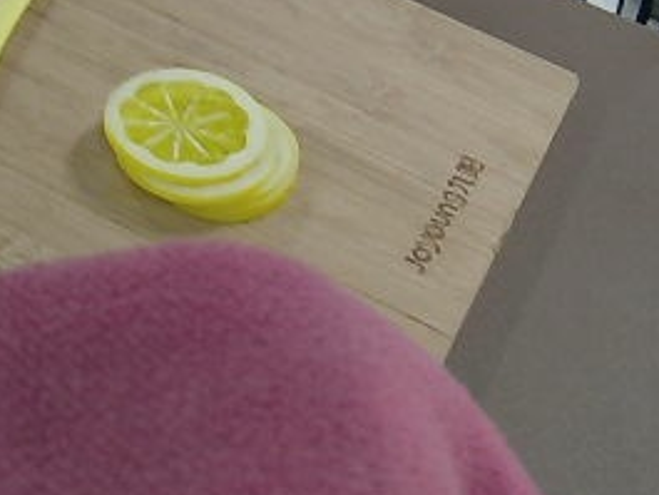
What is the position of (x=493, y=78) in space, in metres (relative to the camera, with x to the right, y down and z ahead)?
(0.071, -0.074, 0.504)

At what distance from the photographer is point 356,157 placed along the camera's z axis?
45.0cm

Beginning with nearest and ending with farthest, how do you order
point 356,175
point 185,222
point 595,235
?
point 185,222
point 356,175
point 595,235

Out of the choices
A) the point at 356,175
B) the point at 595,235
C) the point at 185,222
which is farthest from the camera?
the point at 595,235

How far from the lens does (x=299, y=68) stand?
0.477 metres

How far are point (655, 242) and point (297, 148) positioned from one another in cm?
15.8

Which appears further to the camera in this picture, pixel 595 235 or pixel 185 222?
pixel 595 235

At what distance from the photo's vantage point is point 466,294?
41.6 centimetres

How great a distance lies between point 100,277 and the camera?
0.153m

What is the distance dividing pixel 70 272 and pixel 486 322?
292 mm

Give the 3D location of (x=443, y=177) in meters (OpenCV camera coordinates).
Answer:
(0.045, -0.027, 0.454)

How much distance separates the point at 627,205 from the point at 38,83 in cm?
24.7

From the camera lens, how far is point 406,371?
0.149 metres

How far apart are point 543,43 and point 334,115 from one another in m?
0.141

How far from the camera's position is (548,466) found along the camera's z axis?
39.4 centimetres

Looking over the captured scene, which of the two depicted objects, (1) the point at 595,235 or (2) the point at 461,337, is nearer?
(2) the point at 461,337

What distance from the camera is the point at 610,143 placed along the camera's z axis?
516 millimetres

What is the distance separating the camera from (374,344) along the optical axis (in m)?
0.149

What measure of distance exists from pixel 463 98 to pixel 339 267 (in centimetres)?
11.9

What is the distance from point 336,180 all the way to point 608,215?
12.2cm

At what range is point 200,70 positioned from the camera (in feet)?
1.417

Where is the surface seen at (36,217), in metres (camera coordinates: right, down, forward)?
(-0.101, -0.010, 0.393)
